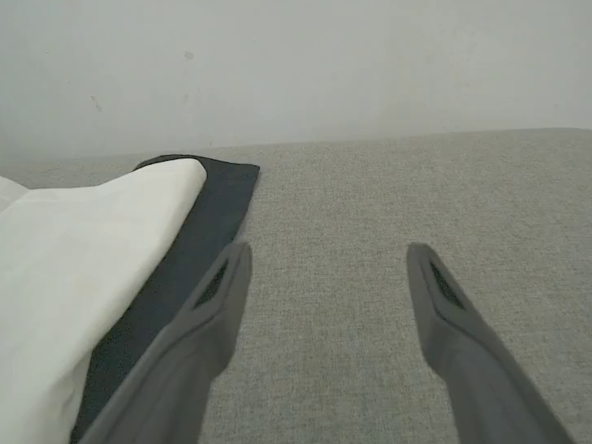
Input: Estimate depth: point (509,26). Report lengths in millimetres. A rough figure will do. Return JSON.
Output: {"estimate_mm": 400}
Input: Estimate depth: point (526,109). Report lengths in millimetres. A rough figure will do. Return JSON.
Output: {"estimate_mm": 461}
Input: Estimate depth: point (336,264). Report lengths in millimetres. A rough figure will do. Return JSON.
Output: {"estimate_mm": 214}
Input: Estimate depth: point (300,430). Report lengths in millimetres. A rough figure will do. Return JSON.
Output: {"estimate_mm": 153}
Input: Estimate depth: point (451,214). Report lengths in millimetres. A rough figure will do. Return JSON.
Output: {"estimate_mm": 237}
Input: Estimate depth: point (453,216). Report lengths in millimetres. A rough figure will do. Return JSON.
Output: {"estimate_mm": 236}
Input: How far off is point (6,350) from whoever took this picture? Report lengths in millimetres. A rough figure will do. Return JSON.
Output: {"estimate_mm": 188}
